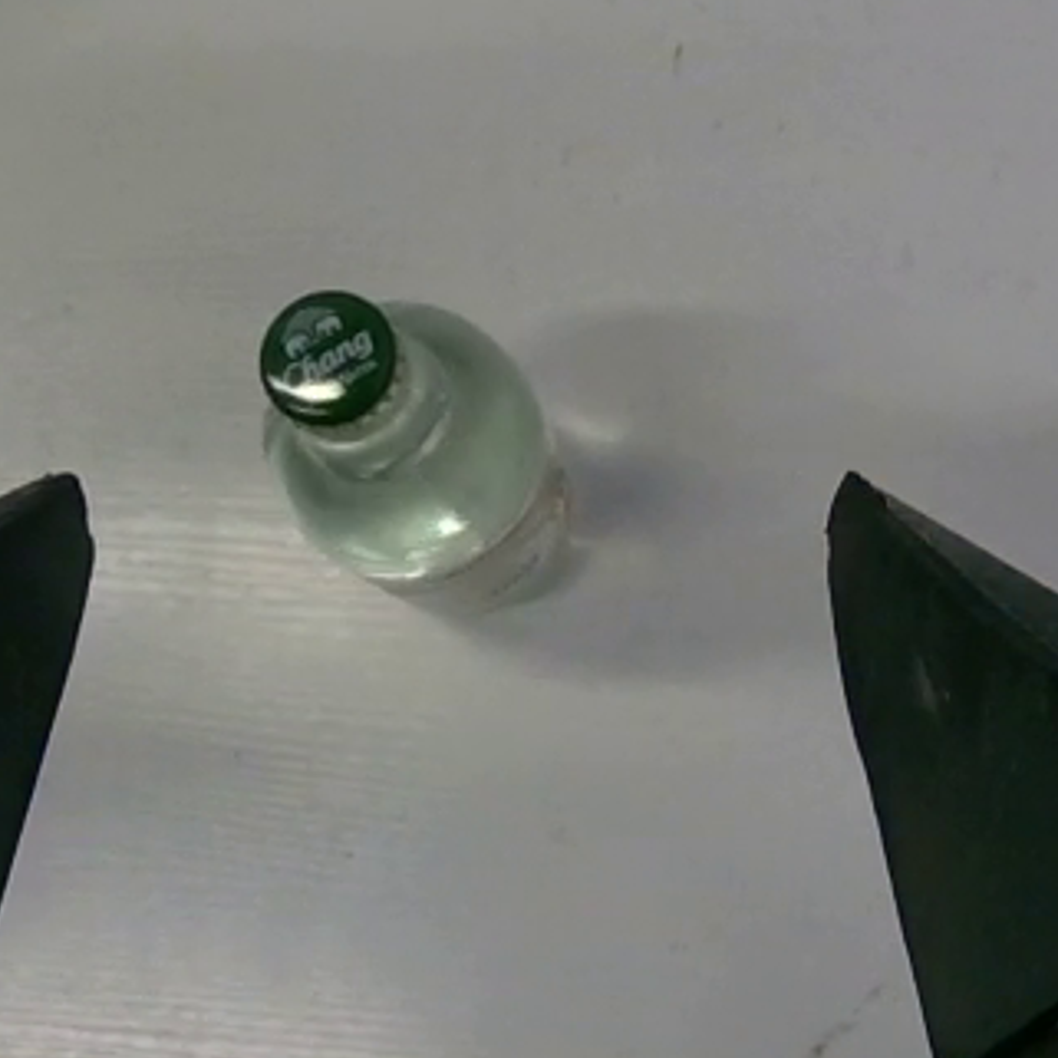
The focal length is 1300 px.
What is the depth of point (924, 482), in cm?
38.4
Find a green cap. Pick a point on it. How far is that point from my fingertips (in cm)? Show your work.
Where the fingertips would meet: at (452, 517), depth ≈ 14.9 cm
Green cap: at (327, 354), depth ≈ 24.2 cm
Forward = object depth - fingertip depth = 24.2 - 14.9 = 9.3 cm
Right of the fingertips ≈ -2.7 cm
Down from the fingertips ≈ -1.9 cm
Total distance = sqrt(forward^2 + right^2 + down^2) = sqrt(9.3^2 + (-2.7)^2 + (-1.9)^2) = 9.9 cm
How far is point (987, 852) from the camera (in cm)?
10.0
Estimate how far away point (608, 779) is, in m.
0.372
